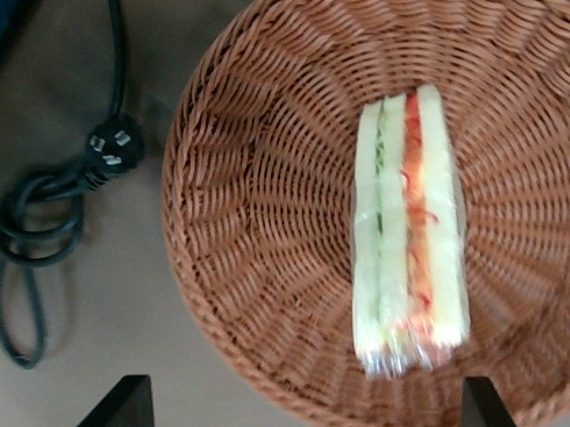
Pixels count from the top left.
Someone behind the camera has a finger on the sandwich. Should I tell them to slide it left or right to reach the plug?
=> left
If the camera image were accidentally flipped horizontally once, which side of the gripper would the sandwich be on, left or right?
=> left
